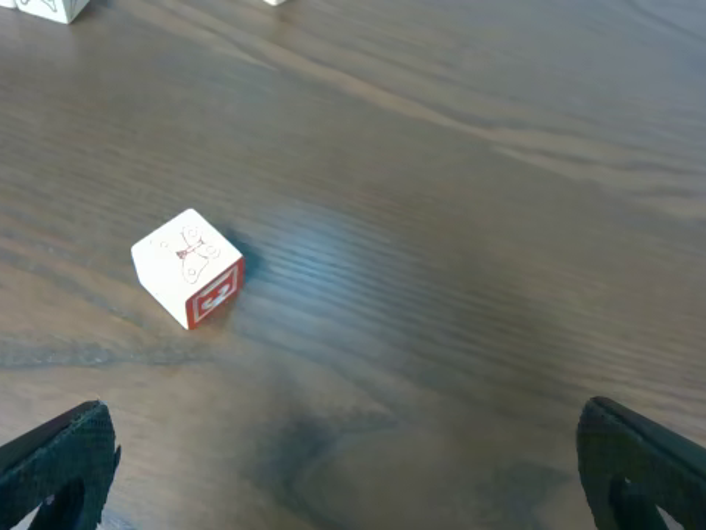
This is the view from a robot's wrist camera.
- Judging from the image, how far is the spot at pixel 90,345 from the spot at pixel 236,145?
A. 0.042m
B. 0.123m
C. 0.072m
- B
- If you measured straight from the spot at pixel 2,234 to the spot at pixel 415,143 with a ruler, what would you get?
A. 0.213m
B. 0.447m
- A
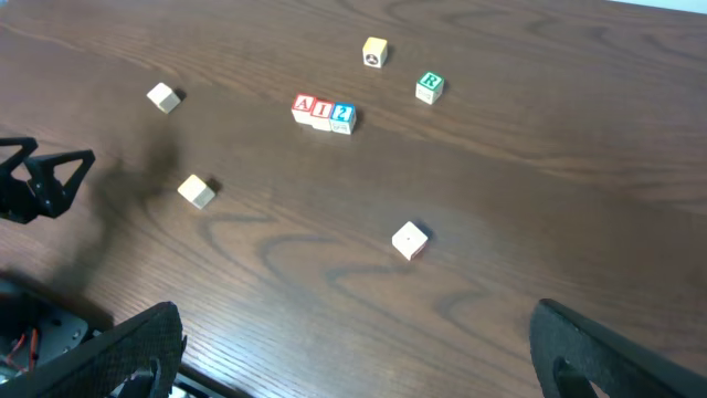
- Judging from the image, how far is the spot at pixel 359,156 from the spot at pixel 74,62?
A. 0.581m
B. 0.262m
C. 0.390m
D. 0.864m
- A
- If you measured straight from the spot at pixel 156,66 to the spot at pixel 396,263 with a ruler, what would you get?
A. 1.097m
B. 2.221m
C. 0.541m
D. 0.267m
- C
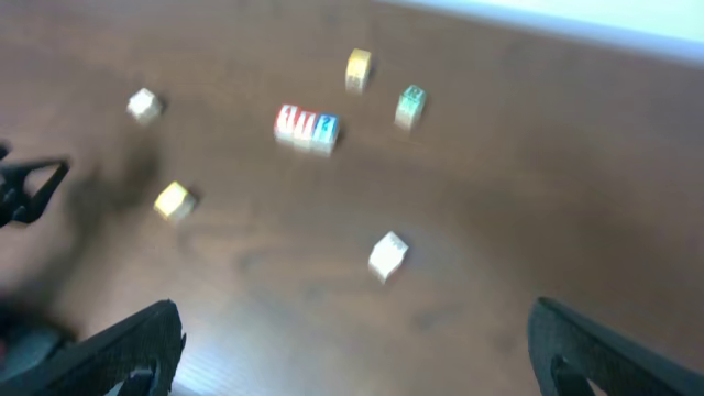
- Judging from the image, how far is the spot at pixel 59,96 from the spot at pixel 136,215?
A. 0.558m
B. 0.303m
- B
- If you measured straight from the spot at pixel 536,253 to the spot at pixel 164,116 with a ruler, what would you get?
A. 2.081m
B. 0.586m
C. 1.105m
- B
